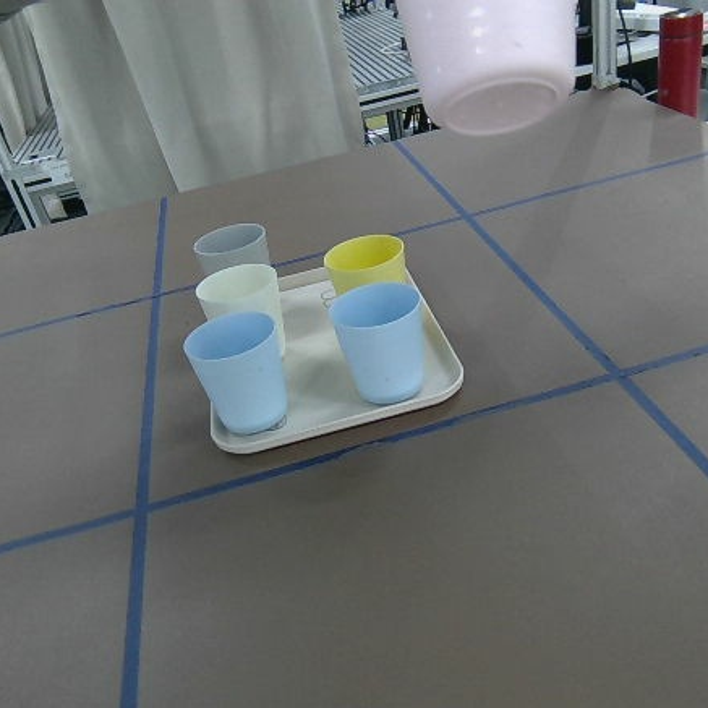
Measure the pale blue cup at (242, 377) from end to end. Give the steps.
True size ~ 10.2 cm
Endpoints: (222, 316), (260, 430)
Size in pixels = sqrt((260 - 222)**2 + (430 - 316)**2) = 120 px
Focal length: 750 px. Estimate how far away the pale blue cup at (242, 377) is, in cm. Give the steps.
Depth = focal length * true size / size in pixels = 750 * 10.2 / 120 = 63.7 cm
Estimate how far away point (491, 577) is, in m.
0.467
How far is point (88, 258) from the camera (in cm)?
106.3
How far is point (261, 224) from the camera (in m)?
1.059
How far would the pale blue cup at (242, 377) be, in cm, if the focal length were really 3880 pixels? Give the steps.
Depth = focal length * true size / size in pixels = 3880 * 10.2 / 120 = 329.8 cm
